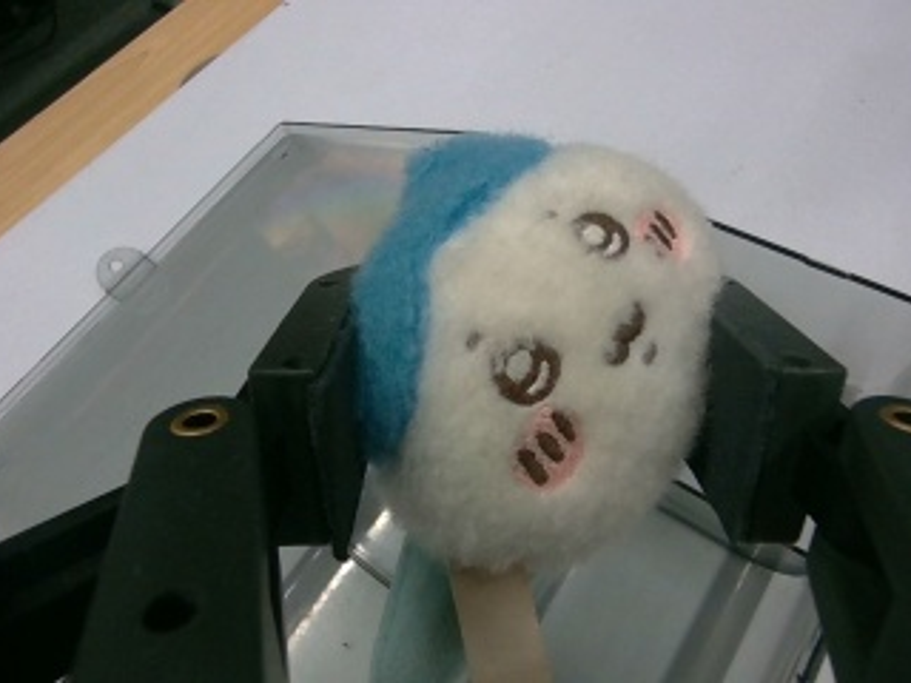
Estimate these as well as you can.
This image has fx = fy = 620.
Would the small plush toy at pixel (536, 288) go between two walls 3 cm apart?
no
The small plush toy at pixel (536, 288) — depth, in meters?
approx. 0.072 m
